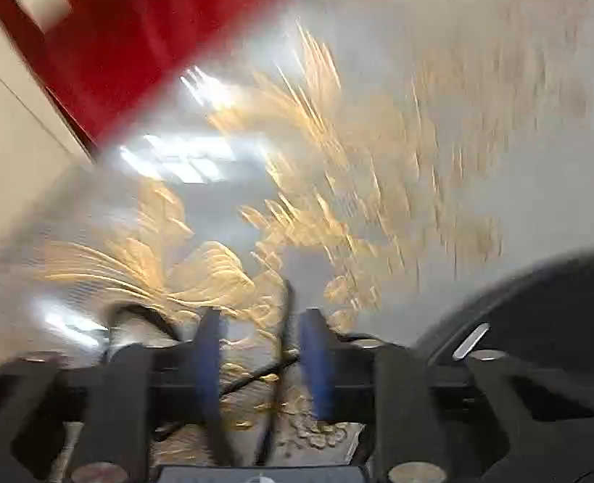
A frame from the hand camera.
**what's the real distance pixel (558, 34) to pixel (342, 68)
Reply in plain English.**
Measured point to point, pixel (558, 34) and pixel (342, 68) are 5.6 in apart.

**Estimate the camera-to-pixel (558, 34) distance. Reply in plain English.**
Looking through the camera, pixel (558, 34) is about 11.3 in away.

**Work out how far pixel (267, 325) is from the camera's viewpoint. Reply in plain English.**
Measured from the camera, pixel (267, 325) is 9.3 in away.

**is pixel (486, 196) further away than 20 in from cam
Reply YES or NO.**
NO

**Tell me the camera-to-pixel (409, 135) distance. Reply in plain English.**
Pixel (409, 135) appears at a camera distance of 10.4 in.

